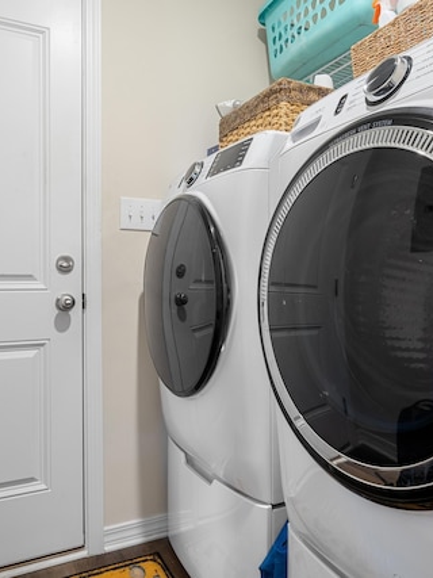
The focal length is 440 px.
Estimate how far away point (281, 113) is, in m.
1.136
